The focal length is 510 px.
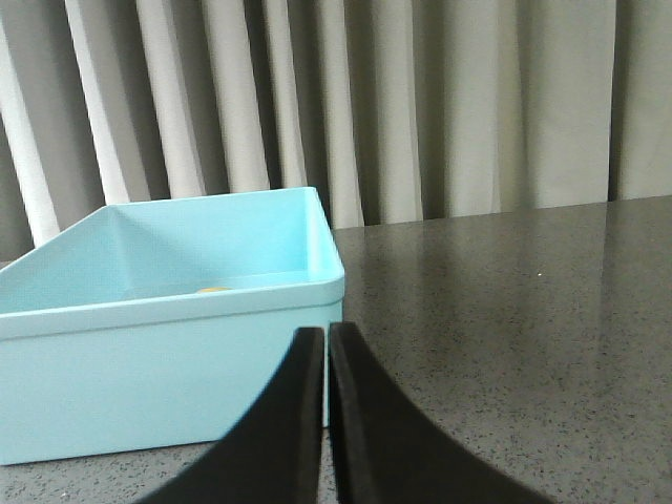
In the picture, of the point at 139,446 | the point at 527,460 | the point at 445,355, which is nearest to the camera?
the point at 527,460

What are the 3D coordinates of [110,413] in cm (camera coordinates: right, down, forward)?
(-13.4, 10.9, 30.7)

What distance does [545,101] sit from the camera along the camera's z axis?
77.6 cm

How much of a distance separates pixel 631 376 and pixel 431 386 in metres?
0.137

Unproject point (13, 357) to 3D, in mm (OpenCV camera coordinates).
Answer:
(-180, 72, 289)

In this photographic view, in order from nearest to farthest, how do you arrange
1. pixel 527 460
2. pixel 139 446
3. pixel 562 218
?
1. pixel 527 460
2. pixel 139 446
3. pixel 562 218

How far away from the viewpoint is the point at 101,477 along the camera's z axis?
0.303m

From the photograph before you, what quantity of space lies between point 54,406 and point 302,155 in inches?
20.33

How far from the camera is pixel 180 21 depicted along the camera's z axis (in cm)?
70.1

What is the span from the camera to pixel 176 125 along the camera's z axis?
723 mm

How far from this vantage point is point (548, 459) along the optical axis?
290 mm

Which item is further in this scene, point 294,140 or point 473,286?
point 294,140

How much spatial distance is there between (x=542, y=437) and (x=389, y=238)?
432mm

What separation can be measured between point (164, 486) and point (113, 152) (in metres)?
0.734

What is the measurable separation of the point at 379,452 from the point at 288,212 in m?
0.532

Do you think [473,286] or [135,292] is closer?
[473,286]

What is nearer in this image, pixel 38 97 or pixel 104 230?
pixel 104 230

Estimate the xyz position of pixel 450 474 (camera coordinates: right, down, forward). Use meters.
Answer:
(0.014, 0.030, 0.064)

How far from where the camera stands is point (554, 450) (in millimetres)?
296

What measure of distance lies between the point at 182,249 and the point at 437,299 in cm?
29.2

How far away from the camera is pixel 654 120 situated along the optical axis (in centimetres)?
77.0

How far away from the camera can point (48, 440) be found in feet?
1.016

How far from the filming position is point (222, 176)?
79.0cm
